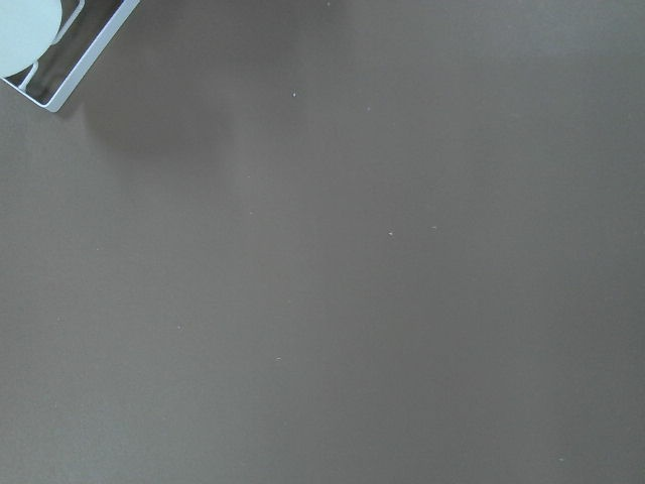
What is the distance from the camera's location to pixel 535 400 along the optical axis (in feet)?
1.23

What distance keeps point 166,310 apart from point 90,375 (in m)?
0.08

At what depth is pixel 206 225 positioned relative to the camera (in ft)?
1.22

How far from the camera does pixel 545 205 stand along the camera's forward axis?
1.236 ft

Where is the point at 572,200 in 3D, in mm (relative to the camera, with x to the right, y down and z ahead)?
(201, -36, 377)

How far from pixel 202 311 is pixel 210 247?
5.1cm

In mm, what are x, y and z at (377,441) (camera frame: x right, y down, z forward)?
(43, 156, 372)

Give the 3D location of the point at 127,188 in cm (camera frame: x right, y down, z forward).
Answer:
(-15.4, -4.5, 37.0)

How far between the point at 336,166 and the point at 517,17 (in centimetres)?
19.0

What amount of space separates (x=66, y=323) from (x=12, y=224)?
8.8 centimetres

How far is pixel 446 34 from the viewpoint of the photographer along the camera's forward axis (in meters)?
0.38

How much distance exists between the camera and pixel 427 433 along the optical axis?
373 millimetres

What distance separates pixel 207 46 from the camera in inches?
14.67

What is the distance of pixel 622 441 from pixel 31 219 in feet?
1.65

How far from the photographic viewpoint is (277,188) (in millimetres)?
373

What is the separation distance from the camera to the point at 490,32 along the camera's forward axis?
0.38 m

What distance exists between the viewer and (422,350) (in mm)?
374

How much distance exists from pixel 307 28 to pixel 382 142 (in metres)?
0.11
